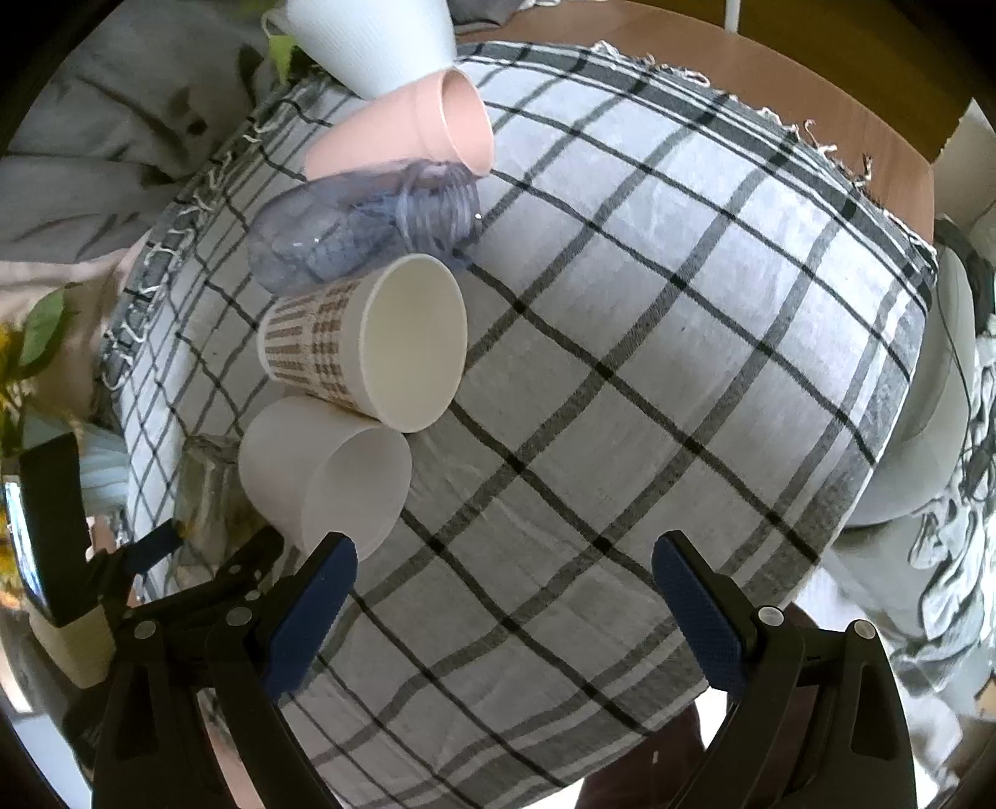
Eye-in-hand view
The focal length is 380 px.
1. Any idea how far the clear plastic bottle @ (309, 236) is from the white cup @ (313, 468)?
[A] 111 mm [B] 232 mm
A
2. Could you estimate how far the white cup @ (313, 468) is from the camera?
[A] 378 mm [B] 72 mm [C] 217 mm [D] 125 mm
D
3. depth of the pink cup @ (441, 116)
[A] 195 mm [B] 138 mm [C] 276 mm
B
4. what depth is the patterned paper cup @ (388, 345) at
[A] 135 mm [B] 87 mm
A
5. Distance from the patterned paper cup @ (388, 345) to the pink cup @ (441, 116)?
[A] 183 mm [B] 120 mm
B
